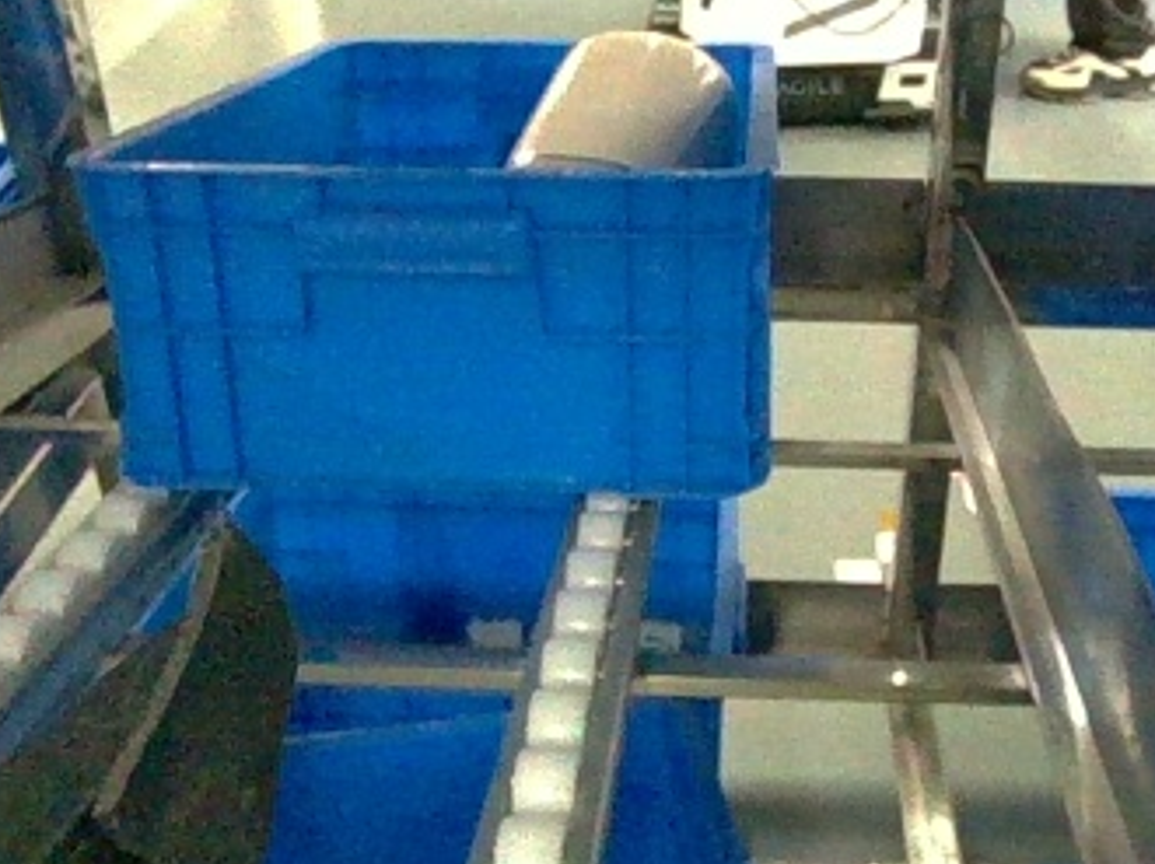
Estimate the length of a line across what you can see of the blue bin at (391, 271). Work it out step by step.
Real size ≈ 30.3 cm
Opposite edges: (106, 271), (768, 271)
Size in pixels = 768 - 106 = 662 px
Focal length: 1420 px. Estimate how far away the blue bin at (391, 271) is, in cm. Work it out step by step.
Distance = focal length · real size / size in pixels = 1420 · 30.3 / 662 = 65.0 cm
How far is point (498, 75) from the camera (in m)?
1.009
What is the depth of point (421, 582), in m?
1.210
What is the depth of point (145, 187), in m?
0.630
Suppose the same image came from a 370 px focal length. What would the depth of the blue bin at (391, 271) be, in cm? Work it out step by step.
Distance = focal length · real size / size in pixels = 370 · 30.3 / 662 = 16.9 cm
